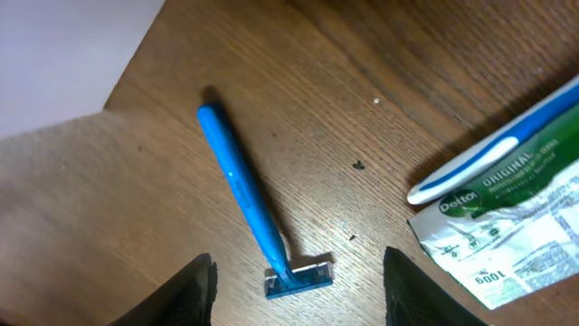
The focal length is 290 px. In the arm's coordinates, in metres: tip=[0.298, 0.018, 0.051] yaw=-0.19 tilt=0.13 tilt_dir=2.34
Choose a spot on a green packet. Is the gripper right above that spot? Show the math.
Green packet: at (498, 230)
Going straight down, the gripper lands at: (300, 188)
Error right in the picture ≈ 0.080 m
Error up in the picture ≈ 0.002 m
Picture right, in the arm's axes = (cos(yaw), sin(yaw)) = (cos(-0.19), sin(-0.19)) = (0.982, -0.189)
Picture up, in the arm's axes = (-sin(yaw), cos(yaw)) = (0.189, 0.982)
Move = error right * picture right + error up * picture up = 0.080 * (0.982, -0.189) + 0.002 * (0.189, 0.982) = (0.079, -0.013) m
Goal = tip + move = (0.298, 0.018) + (0.079, -0.013) = (0.377, 0.005) m
Length of the move = sqrt(0.079^2 + (-0.013)^2) = 0.080 m
Lined up (within 0.02 m)? 0.080 >= 0.02, so no
